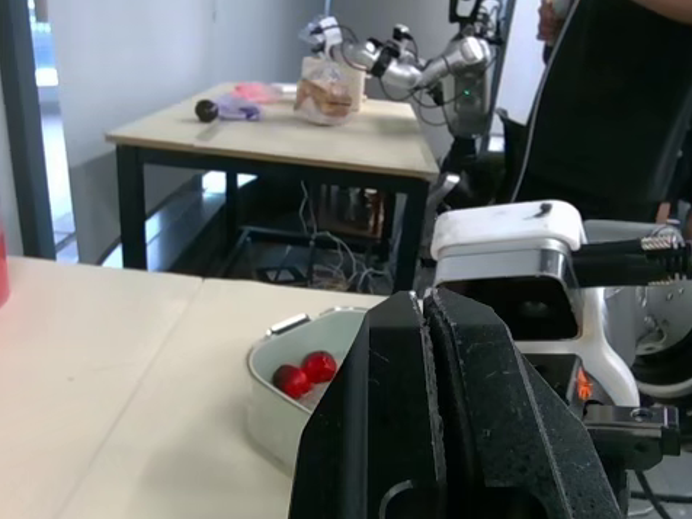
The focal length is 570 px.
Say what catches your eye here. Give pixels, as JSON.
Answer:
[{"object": "person", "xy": [628, 63]}]

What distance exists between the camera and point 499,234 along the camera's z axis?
0.527 ft

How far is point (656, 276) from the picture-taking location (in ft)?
0.481

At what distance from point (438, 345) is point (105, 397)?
47.7cm

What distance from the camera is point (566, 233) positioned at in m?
0.155

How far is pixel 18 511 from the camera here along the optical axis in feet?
1.242

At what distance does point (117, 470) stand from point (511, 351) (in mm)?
414

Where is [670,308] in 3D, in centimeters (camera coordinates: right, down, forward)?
(16.7, 2.5, 29.0)

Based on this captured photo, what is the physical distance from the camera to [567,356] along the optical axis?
179 mm

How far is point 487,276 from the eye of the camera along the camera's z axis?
0.535ft

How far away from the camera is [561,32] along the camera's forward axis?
98.0cm

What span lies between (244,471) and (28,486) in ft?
0.473

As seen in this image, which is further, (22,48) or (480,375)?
(22,48)

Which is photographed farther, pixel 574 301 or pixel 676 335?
pixel 676 335

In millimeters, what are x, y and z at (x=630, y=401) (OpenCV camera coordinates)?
(89, 45, 177)

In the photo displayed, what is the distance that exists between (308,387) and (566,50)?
79.7cm

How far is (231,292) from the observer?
69.3 centimetres

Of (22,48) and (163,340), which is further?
(22,48)
